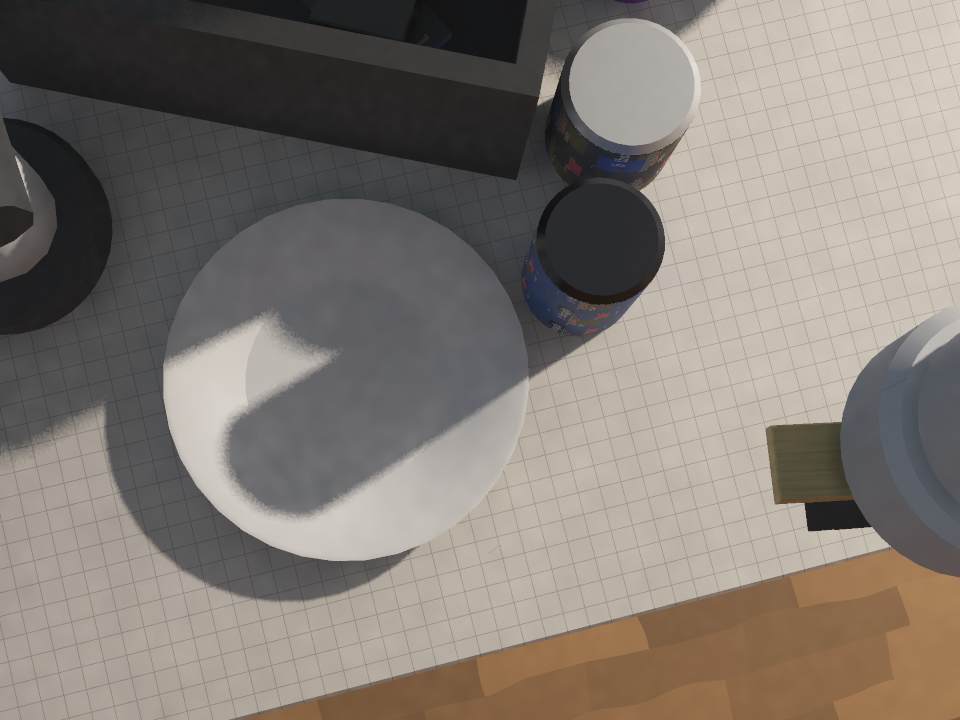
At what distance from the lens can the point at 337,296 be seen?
94.0 cm

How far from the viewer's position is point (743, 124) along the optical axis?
968 millimetres

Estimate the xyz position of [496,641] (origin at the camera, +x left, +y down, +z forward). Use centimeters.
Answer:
(-0.9, 15.9, 92.3)

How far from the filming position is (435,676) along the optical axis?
164.6 centimetres

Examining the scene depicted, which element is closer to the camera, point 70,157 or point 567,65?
point 567,65

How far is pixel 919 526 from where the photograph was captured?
0.449 metres

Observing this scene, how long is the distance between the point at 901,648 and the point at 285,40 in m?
1.120

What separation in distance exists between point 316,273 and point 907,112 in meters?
0.363

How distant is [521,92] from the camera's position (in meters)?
0.789

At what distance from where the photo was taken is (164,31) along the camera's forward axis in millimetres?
797

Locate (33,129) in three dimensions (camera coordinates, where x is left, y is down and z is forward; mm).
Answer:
(249, -129, 914)

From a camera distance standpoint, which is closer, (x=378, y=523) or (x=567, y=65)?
(x=567, y=65)

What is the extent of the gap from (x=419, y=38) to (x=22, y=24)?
0.779ft

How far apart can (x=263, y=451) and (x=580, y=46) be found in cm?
28.6

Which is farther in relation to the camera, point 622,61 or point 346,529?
point 346,529

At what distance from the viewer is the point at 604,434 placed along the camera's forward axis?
0.941 metres

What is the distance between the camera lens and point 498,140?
0.880 metres
